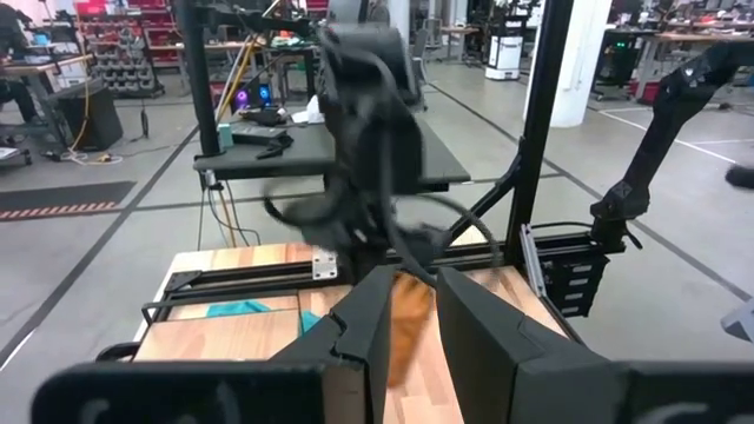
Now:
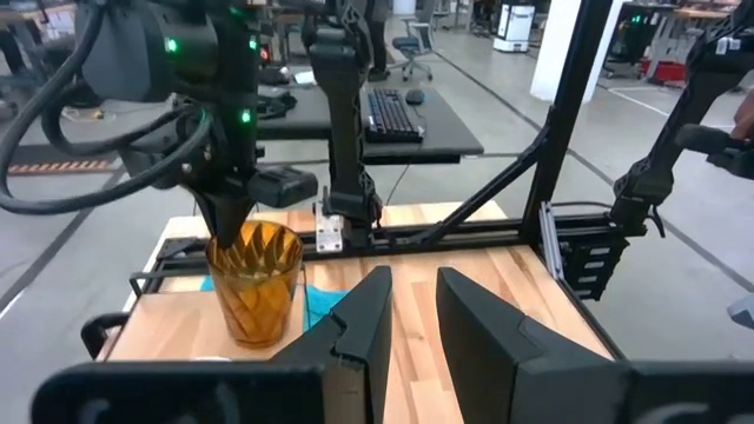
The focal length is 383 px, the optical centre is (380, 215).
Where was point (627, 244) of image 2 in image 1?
[608, 261]
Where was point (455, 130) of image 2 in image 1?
[442, 159]
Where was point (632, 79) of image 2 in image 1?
[621, 101]
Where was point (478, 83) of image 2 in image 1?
[472, 111]
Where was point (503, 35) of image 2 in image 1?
[494, 65]
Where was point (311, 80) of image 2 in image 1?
[308, 119]
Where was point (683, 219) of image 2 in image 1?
[678, 234]
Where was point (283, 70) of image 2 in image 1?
[280, 111]
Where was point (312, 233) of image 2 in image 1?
[309, 263]
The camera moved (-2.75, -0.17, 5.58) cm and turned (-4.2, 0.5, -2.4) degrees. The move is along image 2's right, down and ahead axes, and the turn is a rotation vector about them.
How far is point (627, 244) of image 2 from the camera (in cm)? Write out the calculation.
Same point in image 1: (608, 261)
Lens distortion: small
Corrected for the turn = (608, 261) rotated by (4.2, -0.5, 2.4) degrees = (600, 242)
Parallax in x = 600 - 627 = -27 px
Pixels from centre = 600 - 380 = 220 px
Depth = (focal length × move right - pixels from centre × move ahead) / parallax = (383 × (-2.75) - 220 × 5.58) / (-27) = (-1053.25 - 1227.6) / (-27) = -2280.85 / (-27) = 84.5 cm
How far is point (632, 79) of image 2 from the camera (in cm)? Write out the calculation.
Same point in image 1: (621, 101)
Lens distortion: small
Corrected for the turn = (621, 101) rotated by (4.2, -0.5, 2.4) degrees = (627, 81)
Parallax in x = 627 - 632 = -5 px, too small to triangulate
Depth ≈ 505.2 cm
